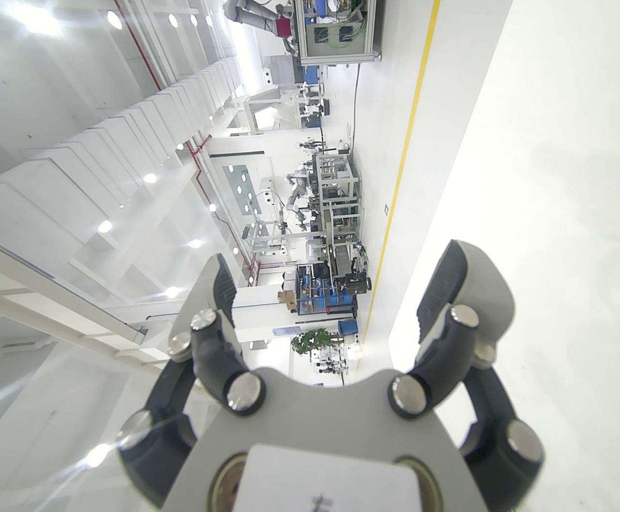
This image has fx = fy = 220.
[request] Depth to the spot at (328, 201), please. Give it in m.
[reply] The camera is 4.329 metres from the spot at (328, 201).
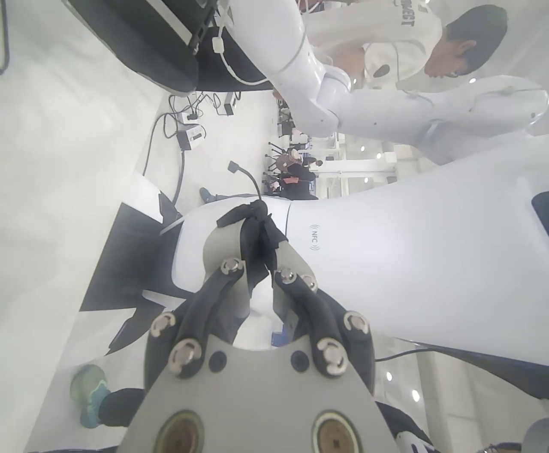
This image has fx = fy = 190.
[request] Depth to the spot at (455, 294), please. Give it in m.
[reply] The camera is 0.202 metres from the spot at (455, 294).
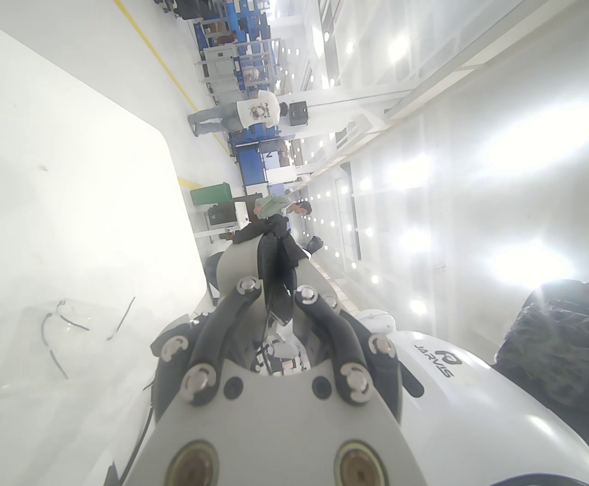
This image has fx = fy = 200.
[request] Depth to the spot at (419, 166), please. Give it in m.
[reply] The camera is 3.701 metres from the spot at (419, 166).
